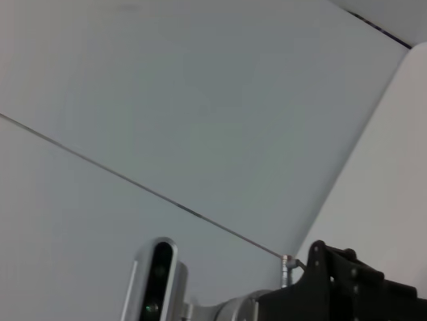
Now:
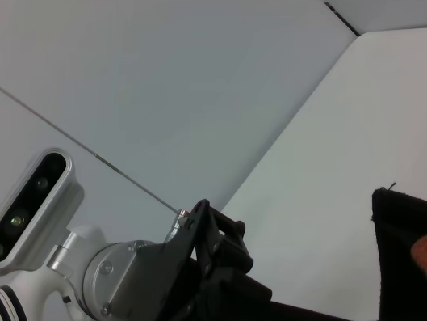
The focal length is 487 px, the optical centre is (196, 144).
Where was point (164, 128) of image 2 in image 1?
[236, 170]
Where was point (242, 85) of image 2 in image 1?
[303, 116]
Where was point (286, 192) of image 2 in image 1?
[366, 212]
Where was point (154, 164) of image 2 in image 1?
[232, 205]
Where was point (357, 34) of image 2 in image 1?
[409, 47]
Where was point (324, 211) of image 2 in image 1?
[406, 224]
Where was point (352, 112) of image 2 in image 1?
[417, 123]
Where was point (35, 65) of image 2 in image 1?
[112, 133]
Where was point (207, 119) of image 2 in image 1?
[275, 154]
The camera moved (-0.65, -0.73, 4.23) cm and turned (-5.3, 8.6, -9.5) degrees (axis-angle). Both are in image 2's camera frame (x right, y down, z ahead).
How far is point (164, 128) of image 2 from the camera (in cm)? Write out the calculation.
Match in image 1: (236, 170)
Lens distortion: small
Without the rotation = (236, 170) rotated by (5.3, -8.6, 9.5) degrees = (162, 125)
Parallax in y = 125 - 128 = -3 px, too small to triangulate
Estimated depth ~ 75.2 cm
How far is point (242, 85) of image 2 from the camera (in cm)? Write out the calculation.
Match in image 1: (303, 116)
Lens distortion: small
Without the rotation = (303, 116) rotated by (5.3, -8.6, 9.5) degrees = (236, 84)
Parallax in x = 236 - 242 = -6 px, too small to triangulate
Estimated depth ~ 77.1 cm
